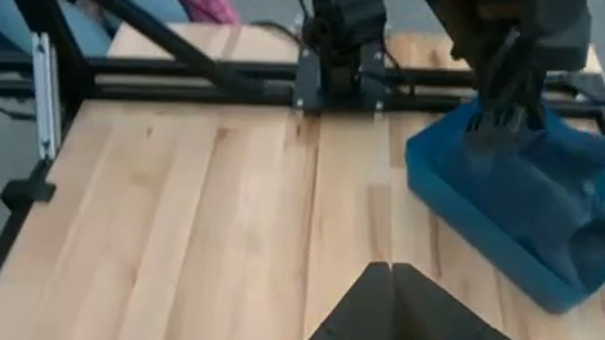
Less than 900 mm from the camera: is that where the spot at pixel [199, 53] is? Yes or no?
yes
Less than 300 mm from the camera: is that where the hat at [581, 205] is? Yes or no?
no
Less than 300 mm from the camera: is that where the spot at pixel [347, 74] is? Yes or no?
no
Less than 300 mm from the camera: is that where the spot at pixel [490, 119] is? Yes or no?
no
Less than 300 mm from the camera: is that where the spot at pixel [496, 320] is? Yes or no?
no
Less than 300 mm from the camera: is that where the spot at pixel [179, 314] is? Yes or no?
no
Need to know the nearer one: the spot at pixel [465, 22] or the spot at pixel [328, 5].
spot at pixel [465, 22]
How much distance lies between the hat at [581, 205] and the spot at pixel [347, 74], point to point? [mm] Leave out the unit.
337
